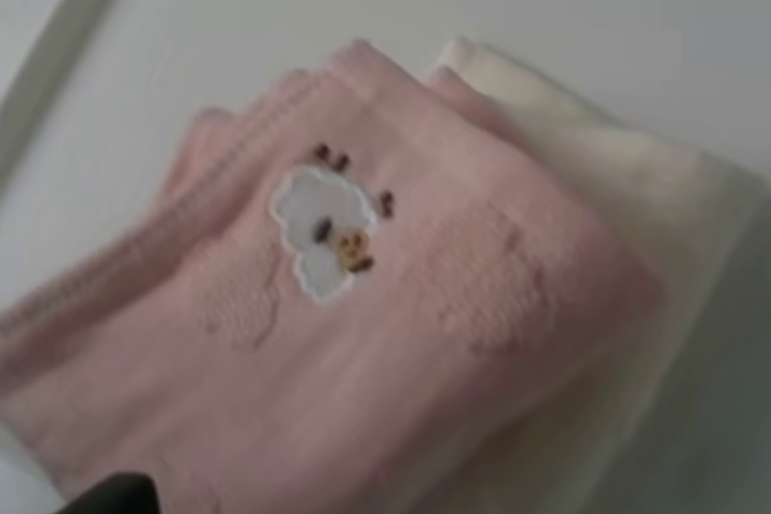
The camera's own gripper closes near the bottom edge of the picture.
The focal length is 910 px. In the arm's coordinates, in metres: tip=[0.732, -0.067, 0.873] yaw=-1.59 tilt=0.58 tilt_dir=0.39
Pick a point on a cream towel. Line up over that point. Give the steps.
Cream towel: pixel (637, 352)
Going straight down, the gripper lands at: (635, 444)
Error right in the image ≈ 0.001 m
Error up in the image ≈ 0.027 m
Image right, in the arm's axes = (cos(yaw), sin(yaw)) = (cos(-1.59), sin(-1.59)) = (-0.019, -1.000)
Image up, in the arm's axes = (-sin(yaw), cos(yaw)) = (1.000, -0.019)
Move = error right · image right + error up · image up = 0.001 · (-0.019, -1.000) + 0.027 · (1.000, -0.019) = (0.027, -0.002) m
Target = tip + move = (0.732, -0.067) + (0.027, -0.002) = (0.759, -0.069) m
Distance to move = √(0.027² + (-0.002)²) = 0.027 m
Already lined up (within 0.02 m)? 0.027 ≥ 0.02, so no
